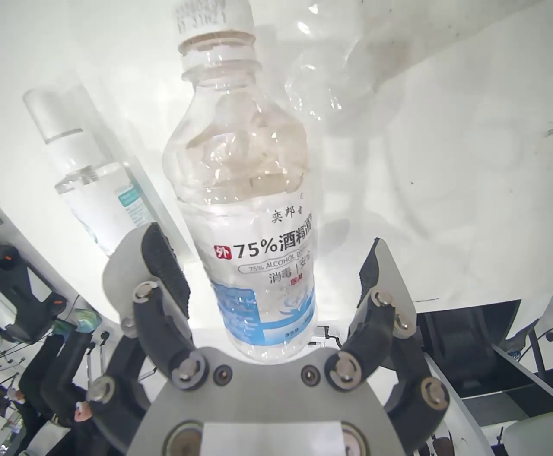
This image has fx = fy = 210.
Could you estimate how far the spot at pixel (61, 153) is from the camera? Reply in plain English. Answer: In camera coordinates, the spot at pixel (61, 153) has a depth of 4.3 inches.
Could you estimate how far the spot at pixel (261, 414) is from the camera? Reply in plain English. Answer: In camera coordinates, the spot at pixel (261, 414) has a depth of 2.0 inches.
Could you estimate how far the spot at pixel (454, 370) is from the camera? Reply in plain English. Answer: In camera coordinates, the spot at pixel (454, 370) has a depth of 22.0 inches.
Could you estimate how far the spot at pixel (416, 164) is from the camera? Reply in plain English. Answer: In camera coordinates, the spot at pixel (416, 164) has a depth of 4.6 inches.
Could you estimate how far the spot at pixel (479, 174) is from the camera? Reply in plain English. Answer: In camera coordinates, the spot at pixel (479, 174) has a depth of 4.5 inches.
